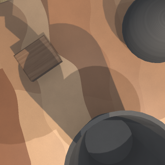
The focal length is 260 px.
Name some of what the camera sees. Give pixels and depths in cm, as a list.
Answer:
- ball (159, 26): 21.1 cm
- cup (125, 153): 26.9 cm
- block (37, 58): 25.9 cm

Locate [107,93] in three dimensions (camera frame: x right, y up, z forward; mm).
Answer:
(26, -12, 275)

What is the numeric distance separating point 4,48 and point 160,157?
0.619ft

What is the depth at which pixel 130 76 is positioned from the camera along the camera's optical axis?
0.28 m

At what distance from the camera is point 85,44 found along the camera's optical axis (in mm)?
276

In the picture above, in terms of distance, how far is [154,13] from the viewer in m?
0.21

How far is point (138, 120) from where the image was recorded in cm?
20.0

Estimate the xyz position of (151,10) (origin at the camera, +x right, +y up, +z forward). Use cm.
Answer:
(5.7, 6.0, 21.4)

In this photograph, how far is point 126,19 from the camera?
9.18 inches

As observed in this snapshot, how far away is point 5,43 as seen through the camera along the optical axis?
27.6cm

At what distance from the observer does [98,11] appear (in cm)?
27.7

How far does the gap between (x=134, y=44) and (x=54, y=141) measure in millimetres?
131

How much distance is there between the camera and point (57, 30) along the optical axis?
0.908 feet
